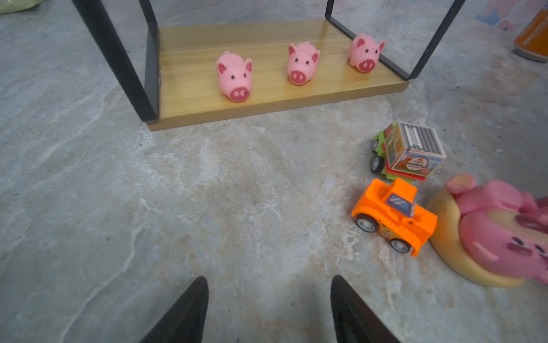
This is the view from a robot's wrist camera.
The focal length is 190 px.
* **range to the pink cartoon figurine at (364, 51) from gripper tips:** 24.8 centimetres
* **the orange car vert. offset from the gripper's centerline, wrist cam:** 1.8 centimetres up
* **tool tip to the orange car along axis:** 3.3 centimetres
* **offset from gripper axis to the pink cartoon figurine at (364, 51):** 11.2 centimetres right / 10.7 centimetres up
